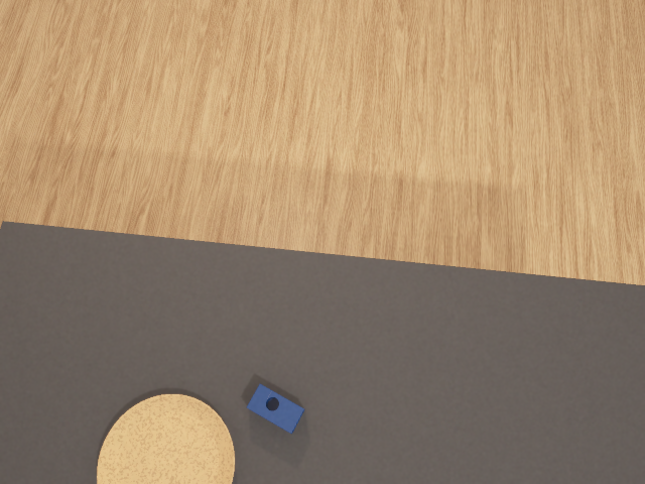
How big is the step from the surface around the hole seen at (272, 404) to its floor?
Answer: 22 millimeters
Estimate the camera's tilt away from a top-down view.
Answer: 19 deg
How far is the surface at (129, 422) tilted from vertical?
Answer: 61 deg
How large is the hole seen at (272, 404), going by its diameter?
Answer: 17 millimeters
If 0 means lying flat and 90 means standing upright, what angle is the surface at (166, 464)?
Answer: 0 deg
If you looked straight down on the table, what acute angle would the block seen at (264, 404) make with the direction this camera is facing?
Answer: 63 deg
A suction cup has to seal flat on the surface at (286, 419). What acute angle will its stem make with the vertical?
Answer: 0 deg
